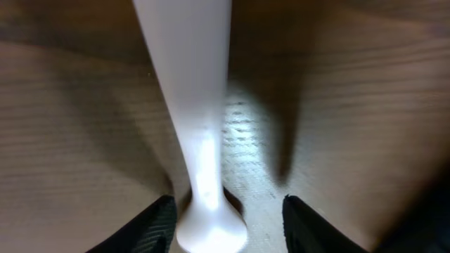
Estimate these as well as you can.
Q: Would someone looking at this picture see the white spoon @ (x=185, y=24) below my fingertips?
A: No.
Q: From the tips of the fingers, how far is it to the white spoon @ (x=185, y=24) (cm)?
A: About 7.2 cm straight-line.
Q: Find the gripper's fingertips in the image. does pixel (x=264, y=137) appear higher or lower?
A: In the image, pixel (x=264, y=137) appears higher than the gripper's fingertips.
